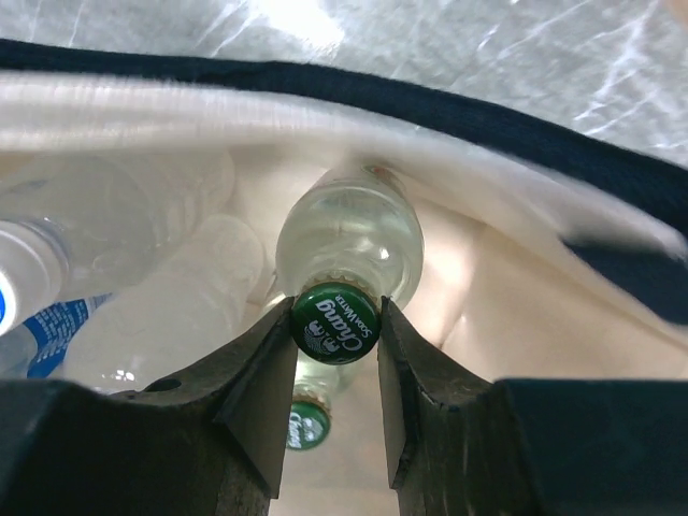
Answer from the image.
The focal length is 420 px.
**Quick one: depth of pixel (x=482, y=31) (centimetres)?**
About 28.5 centimetres.

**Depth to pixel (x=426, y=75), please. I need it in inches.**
About 11.5 inches.

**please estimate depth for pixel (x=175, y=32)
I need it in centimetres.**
About 27.7 centimetres.

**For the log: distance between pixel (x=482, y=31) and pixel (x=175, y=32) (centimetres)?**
About 20.5 centimetres.

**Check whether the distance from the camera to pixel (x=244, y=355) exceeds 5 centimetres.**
Yes.

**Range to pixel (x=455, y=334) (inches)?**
About 12.7 inches.

